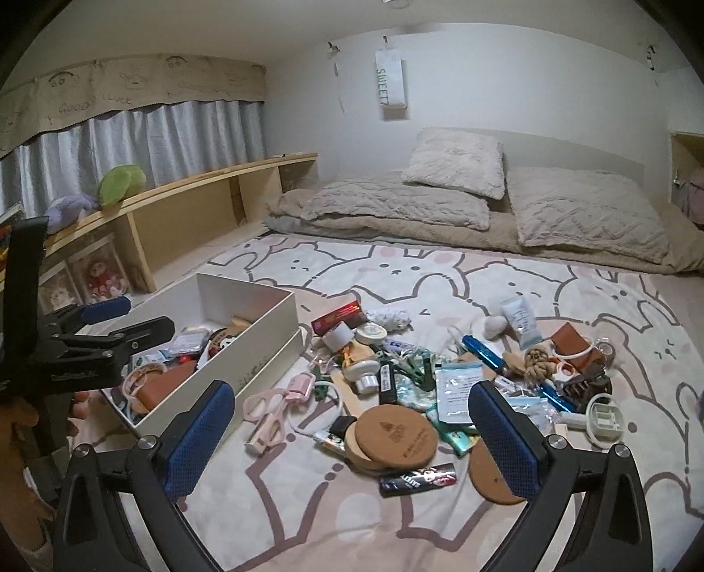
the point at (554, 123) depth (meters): 0.818
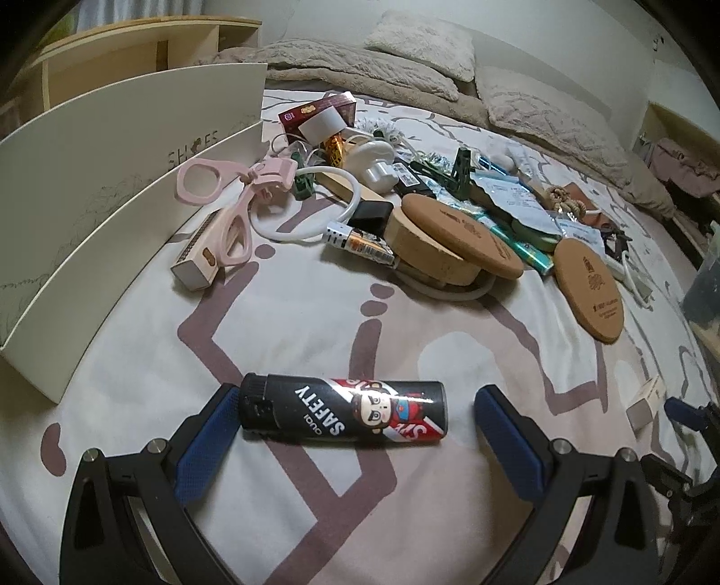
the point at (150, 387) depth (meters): 0.093
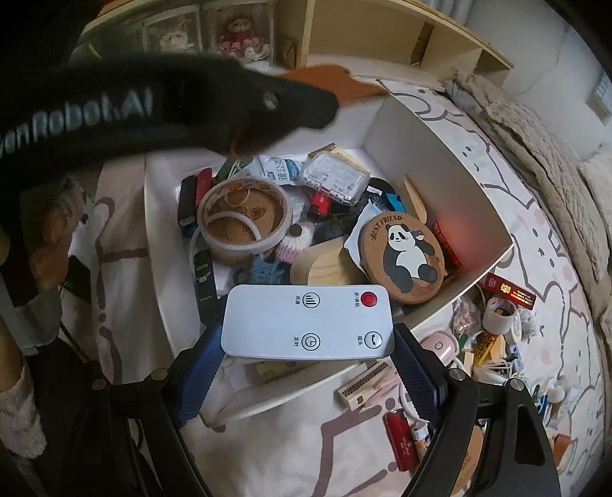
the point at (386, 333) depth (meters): 0.107
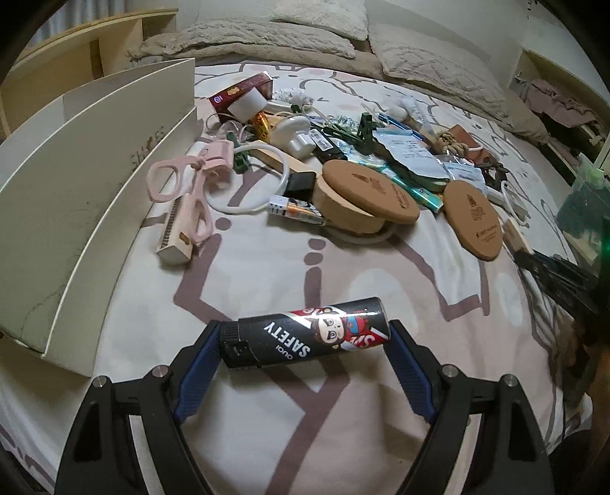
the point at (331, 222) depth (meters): 0.179
